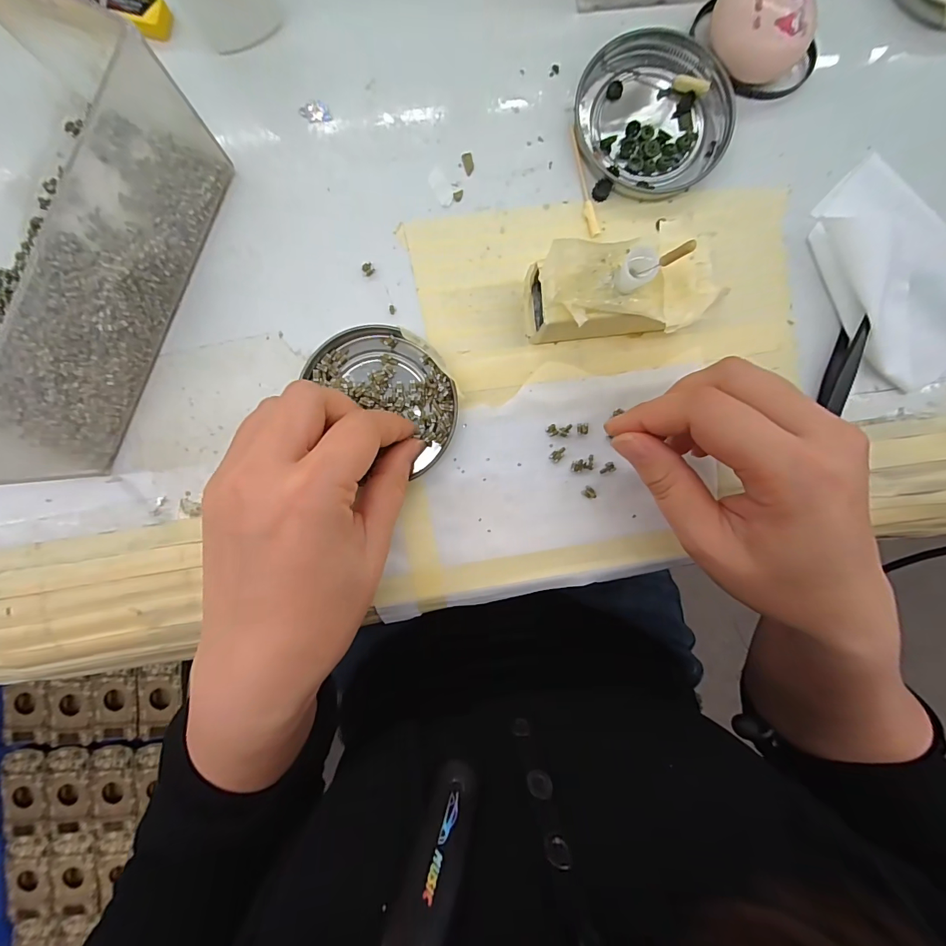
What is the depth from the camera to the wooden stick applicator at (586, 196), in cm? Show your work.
Opposite edges: (570, 130), (598, 235)
Physical size across the line of sight ~ 5.7 cm
Apparent size = sqrt((598 - 570)**2 + (235 - 130)**2) = 109 px
Focal length ~ 420 px
Depth = focal length * physical size / apparent size = 420 * 5.7 / 109 = 22.0 cm
